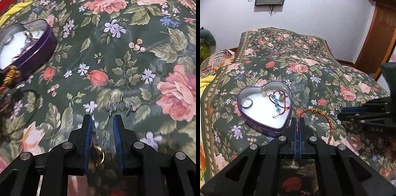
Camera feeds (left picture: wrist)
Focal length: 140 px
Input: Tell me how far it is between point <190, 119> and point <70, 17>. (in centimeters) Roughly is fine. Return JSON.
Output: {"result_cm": 20}
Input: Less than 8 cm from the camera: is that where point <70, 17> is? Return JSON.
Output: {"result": false}
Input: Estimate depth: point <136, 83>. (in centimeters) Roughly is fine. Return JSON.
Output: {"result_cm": 14}
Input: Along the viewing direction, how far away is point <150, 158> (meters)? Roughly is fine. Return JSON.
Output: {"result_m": 0.07}
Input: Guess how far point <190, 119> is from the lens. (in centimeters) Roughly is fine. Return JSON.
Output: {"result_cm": 10}
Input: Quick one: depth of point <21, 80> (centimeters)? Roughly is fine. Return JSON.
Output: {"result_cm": 16}
